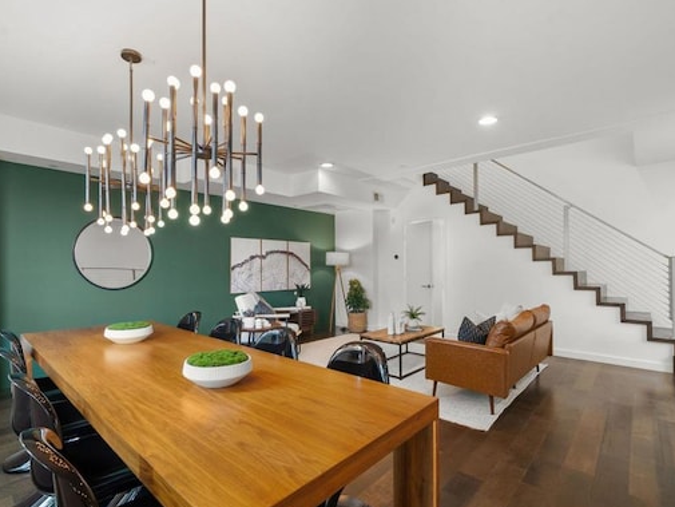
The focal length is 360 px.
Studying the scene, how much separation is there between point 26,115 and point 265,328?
11.1 feet

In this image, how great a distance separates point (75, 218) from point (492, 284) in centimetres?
603

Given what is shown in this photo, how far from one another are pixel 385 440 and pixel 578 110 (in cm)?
342

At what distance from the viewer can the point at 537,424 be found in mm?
3096

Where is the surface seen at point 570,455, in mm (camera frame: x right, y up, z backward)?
(1587, -1396, -2616)

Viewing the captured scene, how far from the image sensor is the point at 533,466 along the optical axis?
8.07 ft

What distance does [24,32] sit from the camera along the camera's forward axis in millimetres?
1987

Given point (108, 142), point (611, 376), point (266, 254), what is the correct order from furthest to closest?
point (266, 254) → point (611, 376) → point (108, 142)

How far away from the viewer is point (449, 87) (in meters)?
2.90

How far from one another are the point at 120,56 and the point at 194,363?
6.92 feet

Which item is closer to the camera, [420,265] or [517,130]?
[517,130]

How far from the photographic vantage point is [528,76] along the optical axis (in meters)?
2.76

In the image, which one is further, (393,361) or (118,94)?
(393,361)

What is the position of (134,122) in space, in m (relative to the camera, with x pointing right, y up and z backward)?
(-1.98, 1.27, -3.31)

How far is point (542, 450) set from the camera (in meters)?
2.68

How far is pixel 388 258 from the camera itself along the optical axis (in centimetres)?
717

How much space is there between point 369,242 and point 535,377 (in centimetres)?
372

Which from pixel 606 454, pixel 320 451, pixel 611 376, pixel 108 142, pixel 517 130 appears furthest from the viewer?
pixel 611 376

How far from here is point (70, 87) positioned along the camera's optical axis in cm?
265

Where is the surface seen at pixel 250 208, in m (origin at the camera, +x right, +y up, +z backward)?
(-1.48, 0.75, -5.89)

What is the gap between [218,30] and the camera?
81.7 inches

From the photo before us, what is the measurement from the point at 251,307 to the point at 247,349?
3.08m
